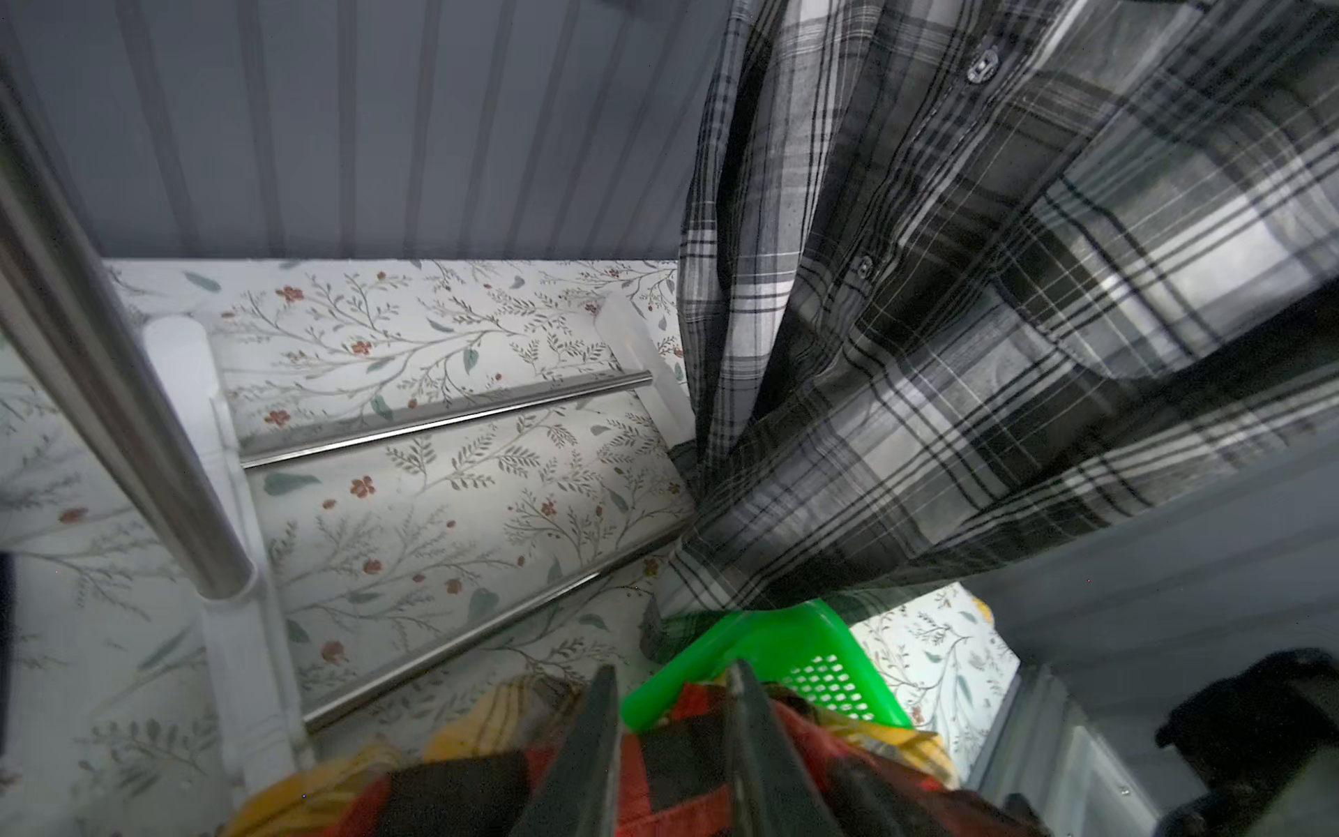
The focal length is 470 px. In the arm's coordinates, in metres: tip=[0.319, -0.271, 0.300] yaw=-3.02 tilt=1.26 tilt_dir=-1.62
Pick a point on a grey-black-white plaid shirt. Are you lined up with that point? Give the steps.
Grey-black-white plaid shirt: at (1011, 251)
Where the gripper would land if lowered straight down: (455, 813)
Error right in the image ≈ 0.148 m
Error up in the image ≈ 0.175 m
Image right, in the arm's axes = (cos(yaw), sin(yaw)) = (cos(-3.02), sin(-3.02)) = (-0.993, -0.121)
Image up, in the arm's axes = (-sin(yaw), cos(yaw)) = (0.121, -0.993)
Move = error right × image right + error up × image up = 0.148 × (-0.993, -0.121) + 0.175 × (0.121, -0.993) = (-0.126, -0.192) m
Goal = tip + move = (0.319, -0.271) + (-0.126, -0.192) = (0.193, -0.463) m
Length of the move = √((-0.126)² + (-0.192)²) = 0.230 m
Lined up (within 0.02 m)? 0.230 ≥ 0.02, so no
